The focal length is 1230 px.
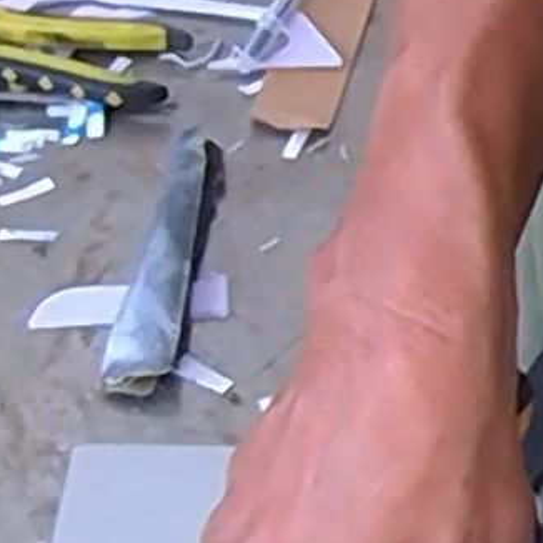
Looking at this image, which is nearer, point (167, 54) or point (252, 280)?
point (252, 280)

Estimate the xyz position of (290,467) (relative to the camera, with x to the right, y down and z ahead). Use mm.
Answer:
(5, 45, 285)

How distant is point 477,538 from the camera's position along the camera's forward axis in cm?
27.5

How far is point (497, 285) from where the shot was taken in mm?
270

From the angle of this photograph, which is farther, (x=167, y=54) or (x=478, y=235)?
(x=167, y=54)

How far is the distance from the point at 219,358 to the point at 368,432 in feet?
0.699

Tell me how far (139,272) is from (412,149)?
230 mm

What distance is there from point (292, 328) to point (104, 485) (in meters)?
0.098

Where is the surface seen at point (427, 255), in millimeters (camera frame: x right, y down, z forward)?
(35, -4, 271)

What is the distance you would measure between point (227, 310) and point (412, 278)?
0.231m

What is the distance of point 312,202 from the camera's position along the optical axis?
54.0cm

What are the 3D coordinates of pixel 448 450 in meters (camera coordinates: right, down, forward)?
(0.039, 0.039, 0.268)

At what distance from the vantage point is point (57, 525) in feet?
1.397

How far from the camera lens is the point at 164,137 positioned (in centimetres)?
57.8

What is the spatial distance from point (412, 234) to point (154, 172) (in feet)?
0.963

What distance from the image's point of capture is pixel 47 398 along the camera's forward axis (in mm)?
469

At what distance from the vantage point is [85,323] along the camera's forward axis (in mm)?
493

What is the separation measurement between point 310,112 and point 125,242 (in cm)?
11.7

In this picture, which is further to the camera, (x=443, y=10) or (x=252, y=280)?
(x=252, y=280)

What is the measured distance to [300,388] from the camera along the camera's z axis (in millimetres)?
288

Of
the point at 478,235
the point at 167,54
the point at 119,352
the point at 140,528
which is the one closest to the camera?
the point at 478,235

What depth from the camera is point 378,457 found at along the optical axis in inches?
10.64

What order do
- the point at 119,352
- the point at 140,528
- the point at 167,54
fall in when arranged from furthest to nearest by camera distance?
the point at 167,54
the point at 119,352
the point at 140,528
